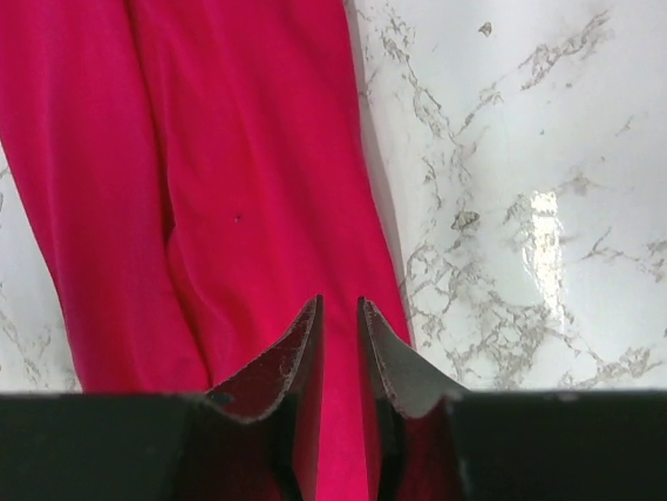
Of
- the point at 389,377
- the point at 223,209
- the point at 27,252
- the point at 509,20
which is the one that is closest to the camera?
the point at 389,377

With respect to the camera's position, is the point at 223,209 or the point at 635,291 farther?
the point at 223,209

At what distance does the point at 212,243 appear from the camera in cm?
24.6

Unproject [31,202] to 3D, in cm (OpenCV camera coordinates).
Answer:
(-18.6, -3.0, 28.4)

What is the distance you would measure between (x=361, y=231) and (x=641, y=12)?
0.470ft

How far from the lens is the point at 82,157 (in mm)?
259

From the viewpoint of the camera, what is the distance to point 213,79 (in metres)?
0.224

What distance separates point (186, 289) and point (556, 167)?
19.8cm

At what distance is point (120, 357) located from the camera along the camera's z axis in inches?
11.13

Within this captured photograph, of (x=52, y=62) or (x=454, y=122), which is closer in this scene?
(x=454, y=122)

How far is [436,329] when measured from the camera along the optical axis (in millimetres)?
224

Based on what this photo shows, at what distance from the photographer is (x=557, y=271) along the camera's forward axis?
20.1cm

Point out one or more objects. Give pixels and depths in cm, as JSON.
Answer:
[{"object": "red cloth", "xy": [243, 140], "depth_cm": 22.5}]

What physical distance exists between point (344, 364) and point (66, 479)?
20.7 cm

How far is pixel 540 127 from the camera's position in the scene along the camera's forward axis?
19.1 centimetres

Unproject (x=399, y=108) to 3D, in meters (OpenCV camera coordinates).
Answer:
(0.030, -0.065, 0.208)

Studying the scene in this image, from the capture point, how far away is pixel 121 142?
0.249 metres

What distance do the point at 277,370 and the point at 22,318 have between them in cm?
29.9
